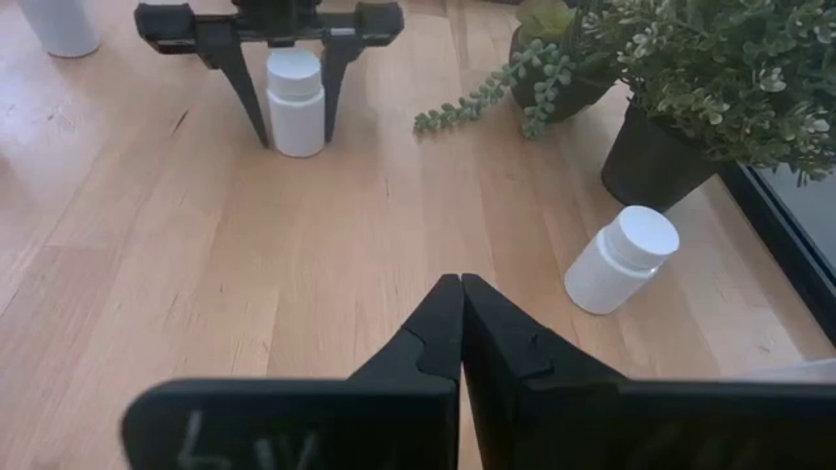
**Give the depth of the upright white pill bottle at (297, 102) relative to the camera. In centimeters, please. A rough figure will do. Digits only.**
30

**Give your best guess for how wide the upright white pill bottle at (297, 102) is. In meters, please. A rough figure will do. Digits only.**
0.04

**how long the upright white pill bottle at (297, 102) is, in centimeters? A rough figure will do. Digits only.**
8

